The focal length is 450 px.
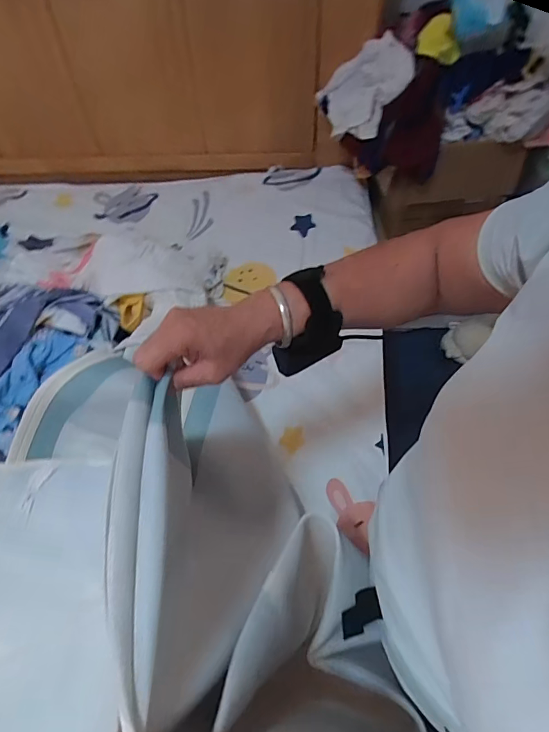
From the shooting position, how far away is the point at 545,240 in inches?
11.14

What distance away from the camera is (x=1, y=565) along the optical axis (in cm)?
80.6

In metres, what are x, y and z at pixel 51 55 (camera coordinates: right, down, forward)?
(-0.493, -0.688, 0.987)

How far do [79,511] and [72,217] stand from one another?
2.696ft

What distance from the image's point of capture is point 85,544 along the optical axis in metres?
0.84

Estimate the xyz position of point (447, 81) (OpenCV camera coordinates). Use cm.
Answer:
(33.2, -54.6, 85.6)

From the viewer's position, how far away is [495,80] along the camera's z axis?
85.8 cm

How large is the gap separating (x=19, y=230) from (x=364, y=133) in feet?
3.26

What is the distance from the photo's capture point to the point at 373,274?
1.297ft

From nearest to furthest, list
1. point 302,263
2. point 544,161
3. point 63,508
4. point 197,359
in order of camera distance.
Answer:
point 197,359 → point 63,508 → point 544,161 → point 302,263

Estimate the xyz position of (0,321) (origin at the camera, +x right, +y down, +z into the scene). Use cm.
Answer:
(-56.4, -9.2, 91.8)

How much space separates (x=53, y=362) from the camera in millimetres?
907

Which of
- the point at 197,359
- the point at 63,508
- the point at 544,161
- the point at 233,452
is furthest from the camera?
the point at 544,161

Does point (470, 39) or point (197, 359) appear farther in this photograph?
point (470, 39)

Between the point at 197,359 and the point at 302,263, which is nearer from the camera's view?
the point at 197,359

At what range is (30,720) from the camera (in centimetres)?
72.5

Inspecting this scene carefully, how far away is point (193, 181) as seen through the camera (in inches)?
49.39

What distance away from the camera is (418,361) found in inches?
53.94

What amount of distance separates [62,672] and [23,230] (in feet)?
3.67

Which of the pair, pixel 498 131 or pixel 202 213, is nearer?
pixel 498 131

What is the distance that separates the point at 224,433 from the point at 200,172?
83.5cm

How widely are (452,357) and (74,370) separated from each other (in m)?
1.07

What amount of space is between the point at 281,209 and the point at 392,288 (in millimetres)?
838
